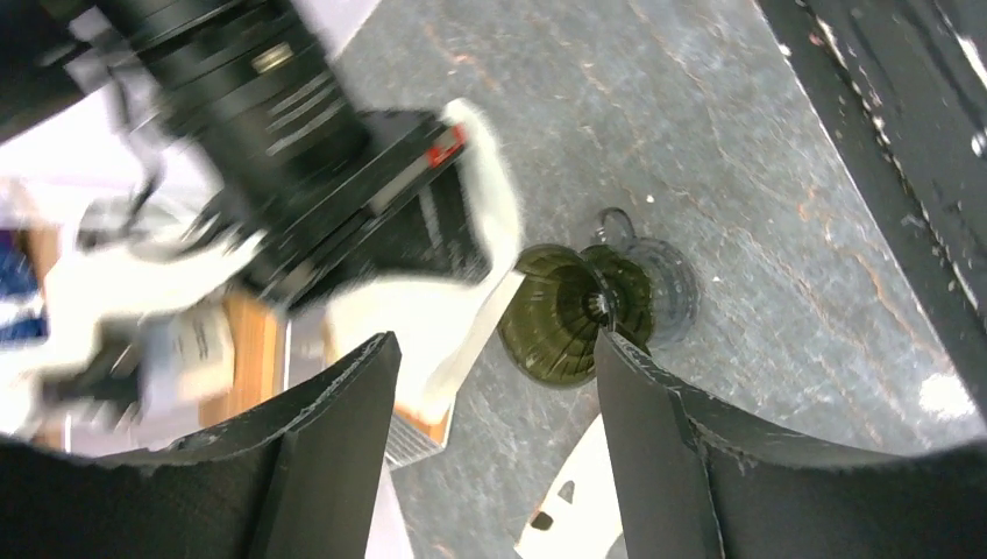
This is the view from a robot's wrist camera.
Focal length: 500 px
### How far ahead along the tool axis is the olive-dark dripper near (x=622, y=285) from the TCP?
~15.6 centimeters.

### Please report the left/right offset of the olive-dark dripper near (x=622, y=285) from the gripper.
9.3 centimeters to the right.

